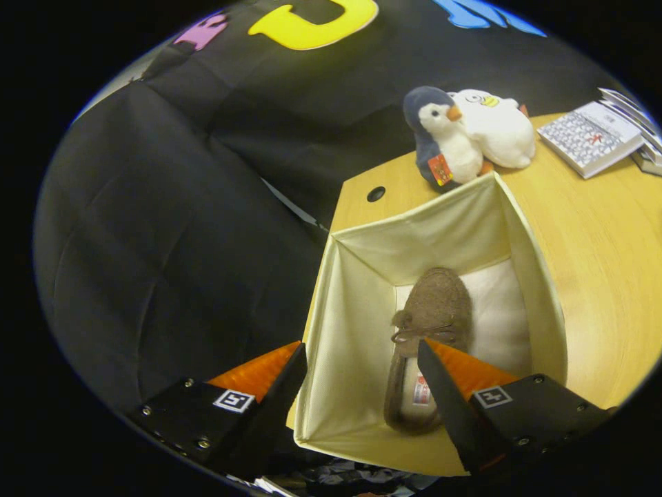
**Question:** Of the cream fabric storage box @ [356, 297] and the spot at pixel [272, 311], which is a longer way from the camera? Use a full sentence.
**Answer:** Between the cream fabric storage box @ [356, 297] and the spot at pixel [272, 311], the greater distance from the camera belongs to the spot at pixel [272, 311].

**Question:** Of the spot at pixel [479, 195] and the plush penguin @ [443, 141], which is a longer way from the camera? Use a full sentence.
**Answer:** Between the spot at pixel [479, 195] and the plush penguin @ [443, 141], the greater distance from the camera belongs to the plush penguin @ [443, 141].

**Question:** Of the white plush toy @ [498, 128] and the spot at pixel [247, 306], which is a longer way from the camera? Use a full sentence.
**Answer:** Between the white plush toy @ [498, 128] and the spot at pixel [247, 306], the greater distance from the camera belongs to the spot at pixel [247, 306].

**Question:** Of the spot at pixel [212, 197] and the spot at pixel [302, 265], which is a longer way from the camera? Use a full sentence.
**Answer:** Between the spot at pixel [212, 197] and the spot at pixel [302, 265], the greater distance from the camera belongs to the spot at pixel [302, 265].

